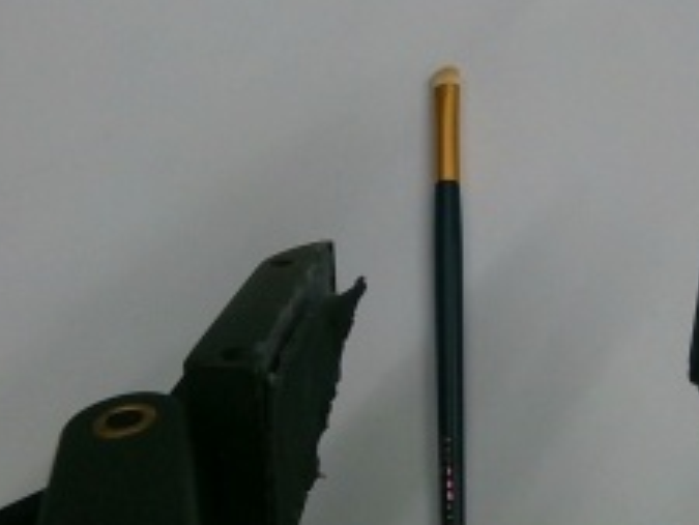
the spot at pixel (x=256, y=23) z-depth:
0.229m
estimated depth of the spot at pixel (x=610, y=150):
0.203m
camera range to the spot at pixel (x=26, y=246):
0.202m
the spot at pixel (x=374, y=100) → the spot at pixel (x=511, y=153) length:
0.046m
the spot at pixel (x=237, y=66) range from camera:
0.223m
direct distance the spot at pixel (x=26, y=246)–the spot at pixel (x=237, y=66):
0.081m
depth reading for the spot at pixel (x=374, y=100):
0.215m
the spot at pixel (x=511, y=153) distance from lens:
0.204m
